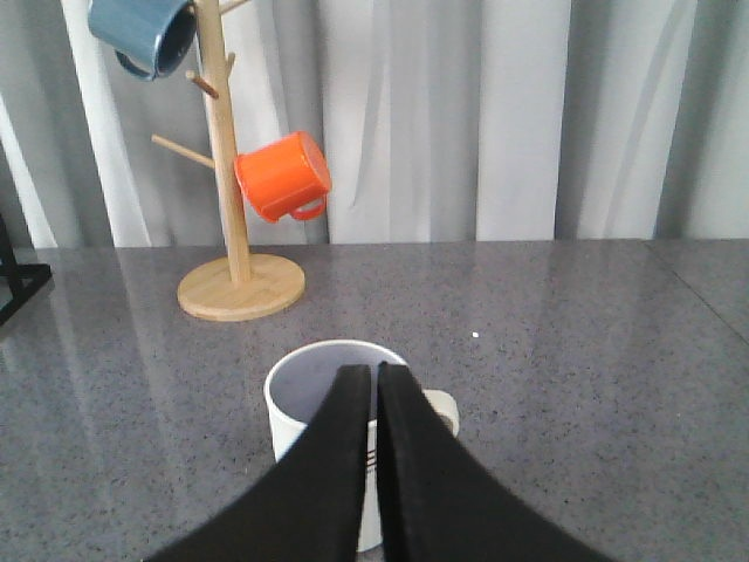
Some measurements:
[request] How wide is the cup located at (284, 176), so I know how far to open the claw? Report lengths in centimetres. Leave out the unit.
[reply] 8
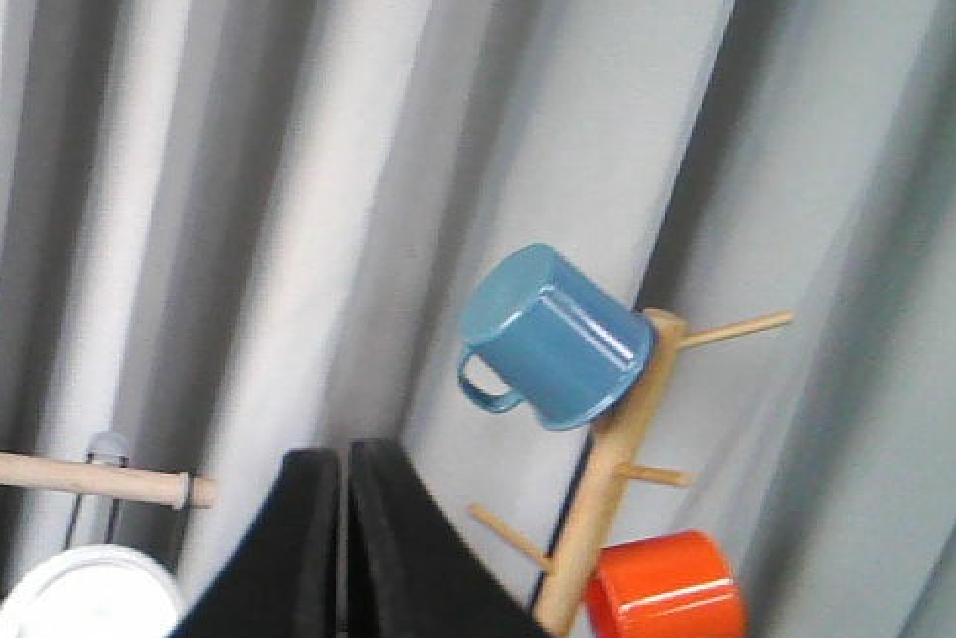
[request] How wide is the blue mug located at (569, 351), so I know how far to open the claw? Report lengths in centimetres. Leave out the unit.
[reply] 9
